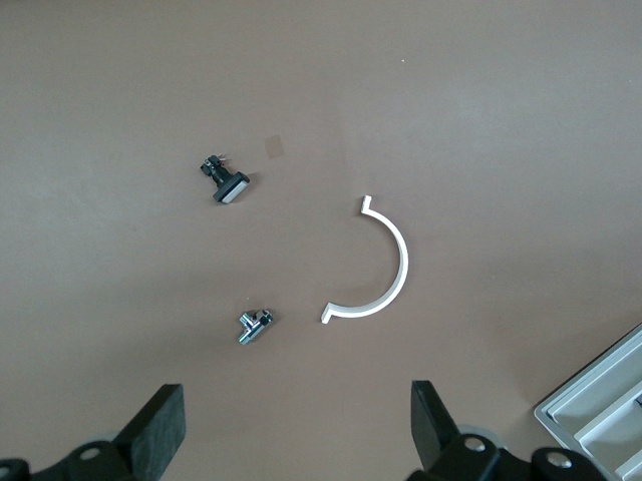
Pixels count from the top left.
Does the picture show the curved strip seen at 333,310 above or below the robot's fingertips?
Above.
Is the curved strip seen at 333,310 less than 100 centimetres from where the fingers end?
Yes.
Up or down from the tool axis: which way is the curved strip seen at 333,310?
Down.
